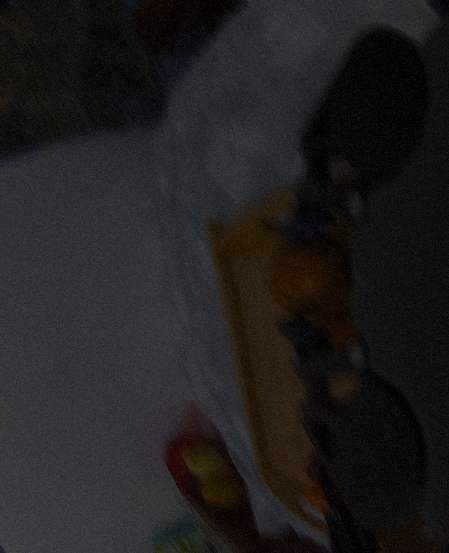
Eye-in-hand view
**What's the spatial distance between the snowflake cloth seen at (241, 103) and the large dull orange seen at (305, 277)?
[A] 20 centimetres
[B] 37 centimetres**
A

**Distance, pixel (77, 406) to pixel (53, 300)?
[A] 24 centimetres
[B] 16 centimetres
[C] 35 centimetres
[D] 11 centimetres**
A

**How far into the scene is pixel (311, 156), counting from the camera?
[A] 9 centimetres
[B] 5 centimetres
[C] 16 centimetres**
A

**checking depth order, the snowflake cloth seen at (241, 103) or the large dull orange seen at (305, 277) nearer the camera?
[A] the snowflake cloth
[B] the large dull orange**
B

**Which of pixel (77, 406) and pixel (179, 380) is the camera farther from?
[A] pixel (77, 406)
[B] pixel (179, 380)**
B

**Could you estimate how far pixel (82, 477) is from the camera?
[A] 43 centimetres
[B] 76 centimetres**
A

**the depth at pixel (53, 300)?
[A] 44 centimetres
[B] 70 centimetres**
A

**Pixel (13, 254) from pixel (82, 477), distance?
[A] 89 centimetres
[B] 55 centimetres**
B

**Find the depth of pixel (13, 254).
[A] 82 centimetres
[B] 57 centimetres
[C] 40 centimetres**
C

